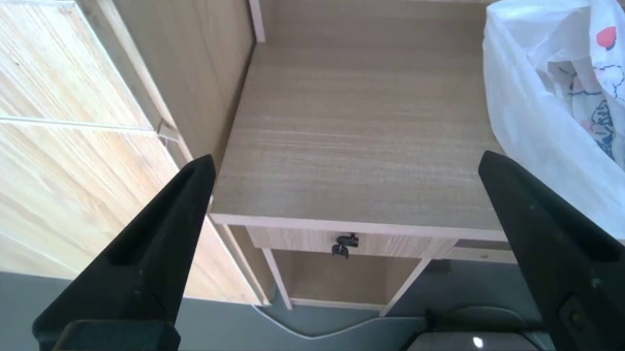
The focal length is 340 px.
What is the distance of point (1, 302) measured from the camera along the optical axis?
1062 mm

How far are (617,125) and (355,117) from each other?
34.5 cm

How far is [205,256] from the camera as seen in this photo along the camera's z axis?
0.645 metres

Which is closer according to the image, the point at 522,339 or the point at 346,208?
the point at 346,208

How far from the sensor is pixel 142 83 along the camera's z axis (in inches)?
11.70

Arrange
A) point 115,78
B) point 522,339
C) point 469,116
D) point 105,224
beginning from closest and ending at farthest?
point 115,78
point 469,116
point 105,224
point 522,339

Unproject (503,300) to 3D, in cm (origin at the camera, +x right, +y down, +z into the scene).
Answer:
(58.8, 38.6, 103.1)

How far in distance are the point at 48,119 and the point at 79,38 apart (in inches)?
5.12

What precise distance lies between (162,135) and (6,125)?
0.537ft

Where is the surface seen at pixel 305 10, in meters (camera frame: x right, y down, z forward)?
(-0.012, -0.305, 0.635)

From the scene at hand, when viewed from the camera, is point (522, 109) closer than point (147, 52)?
No

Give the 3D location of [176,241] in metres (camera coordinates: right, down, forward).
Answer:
(-0.038, 0.019, 0.096)

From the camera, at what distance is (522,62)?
385mm

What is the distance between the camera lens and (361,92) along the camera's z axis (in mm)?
516

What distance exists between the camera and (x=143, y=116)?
12.21 inches

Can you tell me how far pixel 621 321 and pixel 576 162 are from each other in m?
0.342

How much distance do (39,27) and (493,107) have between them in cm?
48.5

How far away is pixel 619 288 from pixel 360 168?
367 millimetres

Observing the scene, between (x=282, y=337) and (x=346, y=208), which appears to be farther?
(x=282, y=337)

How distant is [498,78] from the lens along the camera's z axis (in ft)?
1.426

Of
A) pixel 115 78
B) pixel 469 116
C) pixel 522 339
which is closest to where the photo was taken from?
pixel 115 78

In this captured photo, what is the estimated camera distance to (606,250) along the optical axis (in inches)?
3.22

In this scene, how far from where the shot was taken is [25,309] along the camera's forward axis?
105.0 centimetres
